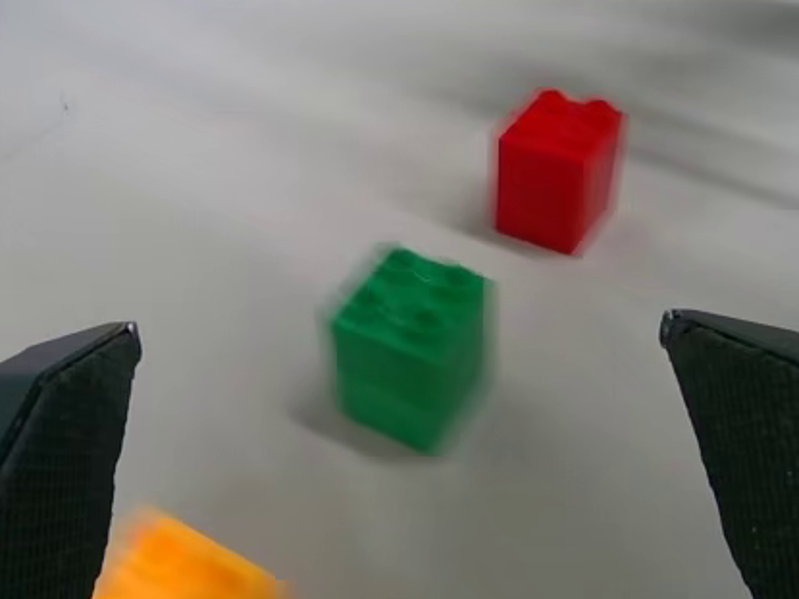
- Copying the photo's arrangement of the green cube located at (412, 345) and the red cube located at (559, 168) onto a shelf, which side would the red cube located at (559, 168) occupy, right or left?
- right
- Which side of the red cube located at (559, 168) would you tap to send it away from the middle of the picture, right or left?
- left
